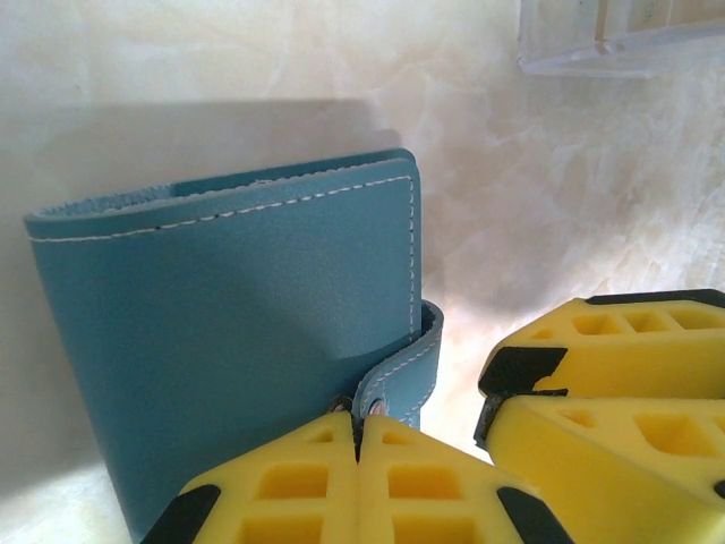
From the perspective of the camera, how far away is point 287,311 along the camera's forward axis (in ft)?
0.27

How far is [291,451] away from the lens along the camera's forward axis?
74mm

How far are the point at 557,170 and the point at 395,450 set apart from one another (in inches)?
5.19

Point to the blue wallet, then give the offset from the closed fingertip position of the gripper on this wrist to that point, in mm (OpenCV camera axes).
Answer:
(227, 340), offset (-23, -23, -17)

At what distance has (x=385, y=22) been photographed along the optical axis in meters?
0.10

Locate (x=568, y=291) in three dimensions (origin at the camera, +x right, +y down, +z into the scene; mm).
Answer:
(94, 7, 195)

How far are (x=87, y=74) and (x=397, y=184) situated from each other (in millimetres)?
57

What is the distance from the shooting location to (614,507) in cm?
7.5

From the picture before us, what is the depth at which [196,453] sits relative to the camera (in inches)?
3.14

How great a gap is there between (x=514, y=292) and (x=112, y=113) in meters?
0.14

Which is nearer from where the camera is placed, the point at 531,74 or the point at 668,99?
the point at 531,74

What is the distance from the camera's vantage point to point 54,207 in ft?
0.24

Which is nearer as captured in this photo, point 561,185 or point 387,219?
point 387,219

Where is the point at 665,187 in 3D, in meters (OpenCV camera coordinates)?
(0.165, -0.047, 0.234)

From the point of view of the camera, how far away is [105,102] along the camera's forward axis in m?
0.07

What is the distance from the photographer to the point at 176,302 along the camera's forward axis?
70 mm

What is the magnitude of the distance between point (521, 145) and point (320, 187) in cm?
9.5
